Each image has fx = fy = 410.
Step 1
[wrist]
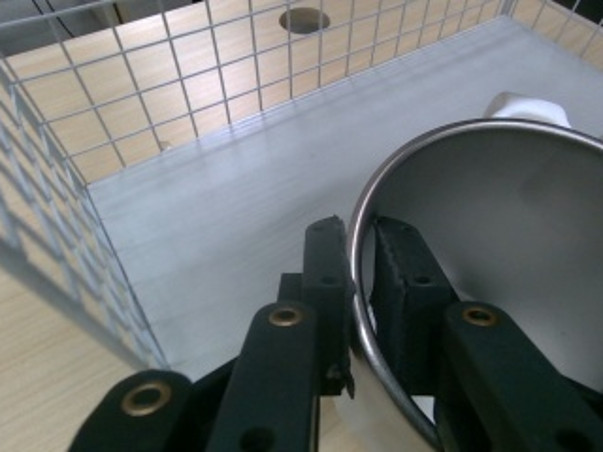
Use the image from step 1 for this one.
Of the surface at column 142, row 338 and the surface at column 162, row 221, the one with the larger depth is the surface at column 162, row 221.
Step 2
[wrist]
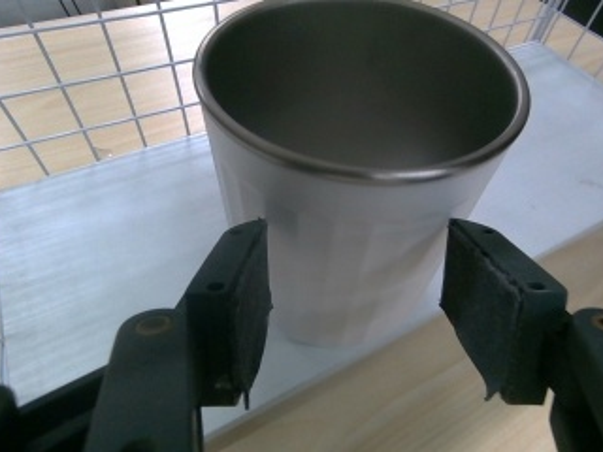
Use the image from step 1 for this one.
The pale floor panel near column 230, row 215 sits 244 mm from the camera.
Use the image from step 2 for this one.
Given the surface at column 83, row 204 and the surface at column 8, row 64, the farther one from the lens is the surface at column 8, row 64.
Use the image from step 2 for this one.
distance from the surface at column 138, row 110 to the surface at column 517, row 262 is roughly 254 mm
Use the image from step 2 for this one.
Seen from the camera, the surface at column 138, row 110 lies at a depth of 268 mm.
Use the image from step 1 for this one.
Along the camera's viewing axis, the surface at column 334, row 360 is 81 mm out.
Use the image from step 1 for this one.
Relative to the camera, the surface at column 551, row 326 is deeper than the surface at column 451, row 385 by 91 mm.
